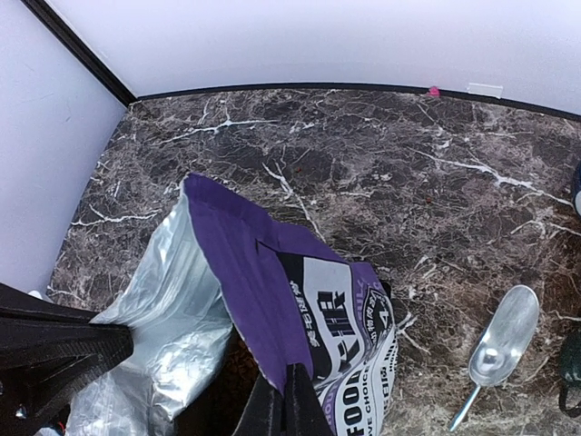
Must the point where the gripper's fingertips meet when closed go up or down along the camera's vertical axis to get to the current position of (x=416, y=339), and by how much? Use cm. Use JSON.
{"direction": "down", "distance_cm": 9.1}

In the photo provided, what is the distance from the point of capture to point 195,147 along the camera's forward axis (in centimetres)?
56.0

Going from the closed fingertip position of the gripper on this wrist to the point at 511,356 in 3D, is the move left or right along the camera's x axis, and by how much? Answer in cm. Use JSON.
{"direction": "right", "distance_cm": 24.4}

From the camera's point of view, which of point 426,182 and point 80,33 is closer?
point 426,182

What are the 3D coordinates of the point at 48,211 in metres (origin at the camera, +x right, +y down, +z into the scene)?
(-0.548, -0.018, 0.588)

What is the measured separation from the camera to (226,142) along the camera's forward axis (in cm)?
54.0

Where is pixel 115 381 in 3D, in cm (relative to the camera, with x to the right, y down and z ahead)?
(-7.5, 7.4, 11.3)

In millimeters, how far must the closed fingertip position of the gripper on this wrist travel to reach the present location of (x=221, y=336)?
39

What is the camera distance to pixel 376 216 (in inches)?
15.83

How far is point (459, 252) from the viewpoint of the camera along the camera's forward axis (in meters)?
0.348

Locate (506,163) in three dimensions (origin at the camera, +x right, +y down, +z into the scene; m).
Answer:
(0.324, -0.081, 0.366)

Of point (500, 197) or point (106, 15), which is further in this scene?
point (106, 15)

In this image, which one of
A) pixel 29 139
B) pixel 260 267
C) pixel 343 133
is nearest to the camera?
pixel 260 267

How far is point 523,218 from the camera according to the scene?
0.332 metres

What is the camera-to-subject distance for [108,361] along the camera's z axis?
107 millimetres

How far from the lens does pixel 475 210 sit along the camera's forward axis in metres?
0.360

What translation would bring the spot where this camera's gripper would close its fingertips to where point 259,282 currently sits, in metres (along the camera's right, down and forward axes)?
(-0.008, -0.030, 0.011)

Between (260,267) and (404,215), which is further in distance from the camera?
(404,215)

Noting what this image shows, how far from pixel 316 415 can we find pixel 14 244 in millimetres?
749

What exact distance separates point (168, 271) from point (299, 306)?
0.052 m

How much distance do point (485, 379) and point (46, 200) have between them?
0.861 metres

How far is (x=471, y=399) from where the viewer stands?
26.9cm

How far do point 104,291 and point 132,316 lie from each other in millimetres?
482

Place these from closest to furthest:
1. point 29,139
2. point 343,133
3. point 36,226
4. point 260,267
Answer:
1. point 260,267
2. point 343,133
3. point 29,139
4. point 36,226

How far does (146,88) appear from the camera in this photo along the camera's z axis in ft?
2.307

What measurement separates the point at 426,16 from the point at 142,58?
23.10 inches

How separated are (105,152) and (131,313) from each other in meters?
0.702
